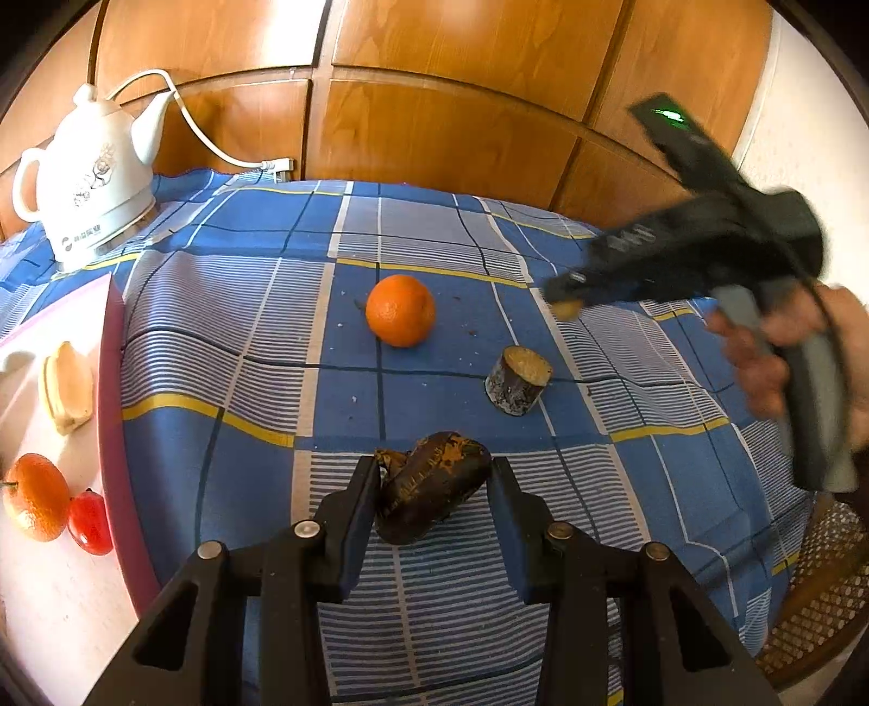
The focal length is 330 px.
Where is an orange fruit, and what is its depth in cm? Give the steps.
Position in the image: (400, 307)
Edges: (373, 288), (428, 333)
Apparent size = √((428 - 373)² + (333 - 288)²) = 71 px
Actual size ≈ 4.1 cm
Depth = focal length × actual size / apparent size = 330 × 4.1 / 71 = 19.1 cm
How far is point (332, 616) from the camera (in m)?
0.093
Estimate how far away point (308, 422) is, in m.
0.150
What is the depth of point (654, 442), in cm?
19.1
